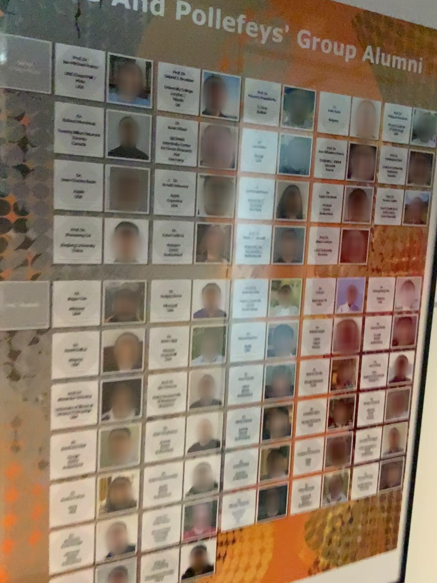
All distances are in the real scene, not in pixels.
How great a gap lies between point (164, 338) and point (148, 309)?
6 cm

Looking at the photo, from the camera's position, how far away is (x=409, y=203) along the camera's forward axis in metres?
1.12

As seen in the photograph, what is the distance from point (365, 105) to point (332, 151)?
0.38 ft

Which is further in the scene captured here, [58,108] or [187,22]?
[187,22]

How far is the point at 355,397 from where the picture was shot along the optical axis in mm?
1125

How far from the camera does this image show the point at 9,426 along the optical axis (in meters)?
0.82

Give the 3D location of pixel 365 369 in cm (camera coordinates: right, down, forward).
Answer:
(30, 16, 113)

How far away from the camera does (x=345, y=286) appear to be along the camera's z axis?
107 centimetres

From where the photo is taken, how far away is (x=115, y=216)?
85cm

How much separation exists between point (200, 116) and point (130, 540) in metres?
0.72

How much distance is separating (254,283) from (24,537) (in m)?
0.55

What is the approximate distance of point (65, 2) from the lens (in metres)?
0.77

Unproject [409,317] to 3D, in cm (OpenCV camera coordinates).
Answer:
(41, 6, 117)

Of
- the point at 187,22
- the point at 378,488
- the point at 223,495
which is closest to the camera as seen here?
the point at 187,22

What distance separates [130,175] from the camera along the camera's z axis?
0.85m

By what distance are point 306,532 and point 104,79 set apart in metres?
0.92

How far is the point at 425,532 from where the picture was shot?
1.32 meters

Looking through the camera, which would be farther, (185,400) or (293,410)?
(293,410)

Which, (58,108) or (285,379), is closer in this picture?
(58,108)

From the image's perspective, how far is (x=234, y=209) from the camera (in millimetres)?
935

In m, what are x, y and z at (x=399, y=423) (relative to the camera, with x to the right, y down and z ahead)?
(0.39, 0.28, 1.19)

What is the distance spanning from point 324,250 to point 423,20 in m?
0.49

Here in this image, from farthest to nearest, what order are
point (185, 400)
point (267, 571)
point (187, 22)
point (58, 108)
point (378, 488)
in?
1. point (378, 488)
2. point (267, 571)
3. point (185, 400)
4. point (187, 22)
5. point (58, 108)
